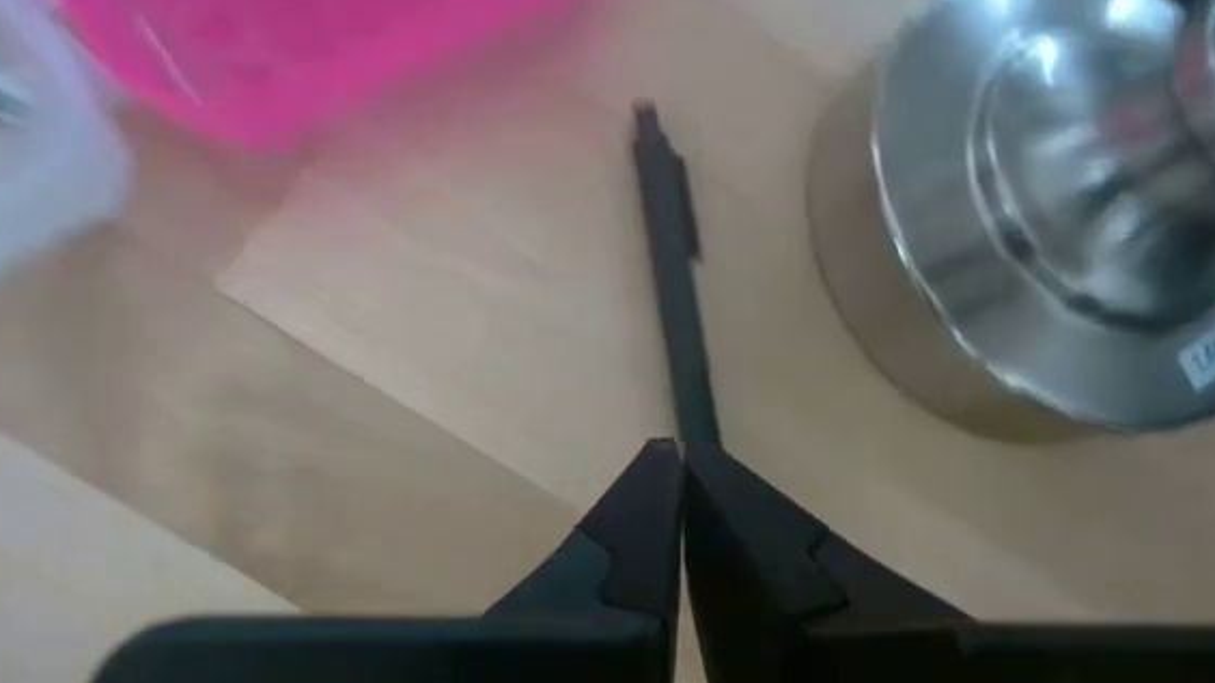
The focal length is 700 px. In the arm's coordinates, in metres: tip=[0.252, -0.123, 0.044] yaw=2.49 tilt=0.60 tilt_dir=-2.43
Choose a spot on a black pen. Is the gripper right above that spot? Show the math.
Black pen: at (671, 283)
Where the gripper would land: (630, 477)
Gap right in the picture ≈ 0.010 m
Gap up in the picture ≈ 0.048 m
Picture right, in the arm's axes = (cos(yaw), sin(yaw)) = (cos(2.49), sin(2.49)) = (-0.795, 0.606)
Picture up, in the arm's axes = (-sin(yaw), cos(yaw)) = (-0.606, -0.795)
Move = gap right · picture right + gap up · picture up = 0.010 · (-0.795, 0.606) + 0.048 · (-0.606, -0.795) = (-0.037, -0.032) m
Goal = tip + move = (0.252, -0.123) + (-0.037, -0.032) = (0.215, -0.155) m
Distance to move = √((-0.037)² + (-0.032)²) = 0.049 m
Lined up (within 0.02 m)? 0.049 ≥ 0.02, so no
